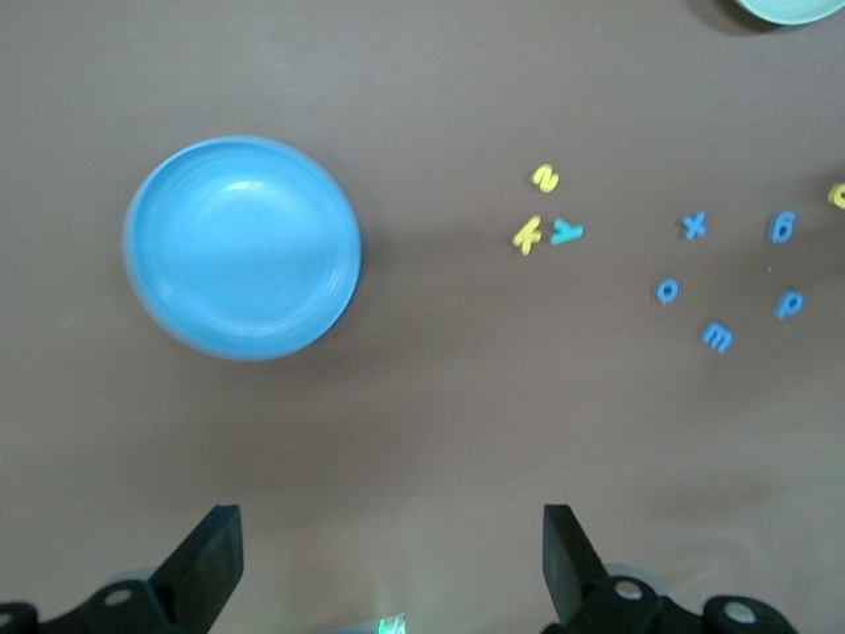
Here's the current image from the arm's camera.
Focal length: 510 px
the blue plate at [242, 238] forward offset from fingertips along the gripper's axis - 31.6 centimetres.
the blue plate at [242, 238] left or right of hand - Left.
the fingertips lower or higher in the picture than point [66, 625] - Higher.
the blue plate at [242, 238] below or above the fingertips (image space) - Above.
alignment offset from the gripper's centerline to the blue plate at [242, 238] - Left by 16.0 centimetres, up by 11.3 centimetres.
